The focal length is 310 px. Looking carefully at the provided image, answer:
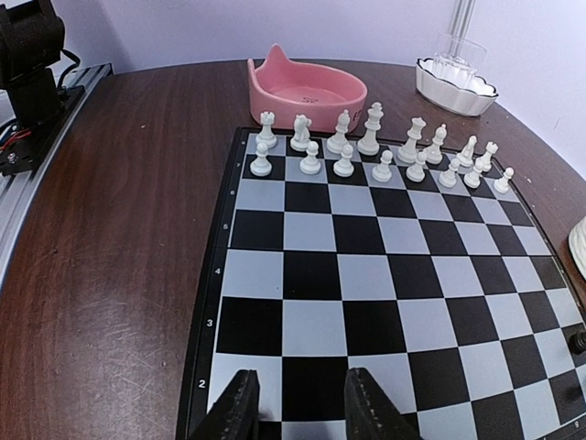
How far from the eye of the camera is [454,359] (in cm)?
13.8

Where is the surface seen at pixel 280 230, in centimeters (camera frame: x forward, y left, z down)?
(19.2, 1.0, 0.8)

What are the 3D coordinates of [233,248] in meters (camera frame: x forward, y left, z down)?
(0.178, 0.037, 0.018)

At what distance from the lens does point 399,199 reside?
22.4 centimetres

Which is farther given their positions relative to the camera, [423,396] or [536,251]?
[536,251]

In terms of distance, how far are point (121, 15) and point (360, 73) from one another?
426 mm

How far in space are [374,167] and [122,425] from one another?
239mm

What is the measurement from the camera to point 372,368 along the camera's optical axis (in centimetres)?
13.5

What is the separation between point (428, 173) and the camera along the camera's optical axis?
25.3 centimetres

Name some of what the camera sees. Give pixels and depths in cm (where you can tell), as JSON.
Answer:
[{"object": "pink bowl", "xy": [307, 87], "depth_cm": 36.4}, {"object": "glass dish", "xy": [455, 77]}]

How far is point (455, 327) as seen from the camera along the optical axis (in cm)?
15.2

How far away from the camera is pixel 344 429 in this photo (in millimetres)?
113

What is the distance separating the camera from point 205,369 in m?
0.13

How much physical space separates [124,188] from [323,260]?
172 mm

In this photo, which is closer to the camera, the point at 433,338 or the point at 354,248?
the point at 433,338

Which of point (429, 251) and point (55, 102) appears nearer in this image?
point (429, 251)

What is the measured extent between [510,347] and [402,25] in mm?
636

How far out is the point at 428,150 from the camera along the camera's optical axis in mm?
263
